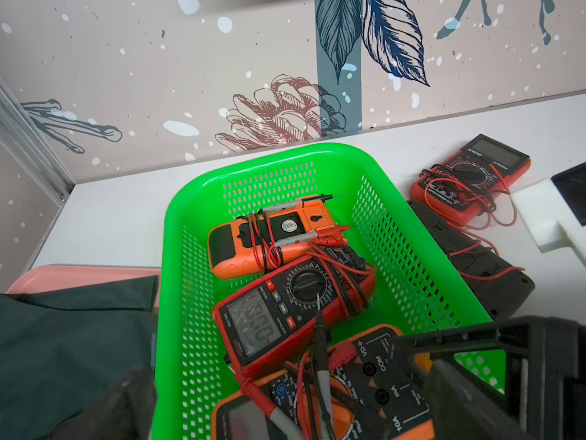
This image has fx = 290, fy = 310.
sideways offset the orange multimeter at [294, 219] vs gripper 0.2 inches right
Tell me the along-axis distance from the gripper's tips to the orange multimeter at [294, 219]. 11.2 inches
how much further does the gripper need to advance to be level with the basket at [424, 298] 6.0 inches
Please say if the basket is on the left or right of the tool. Right
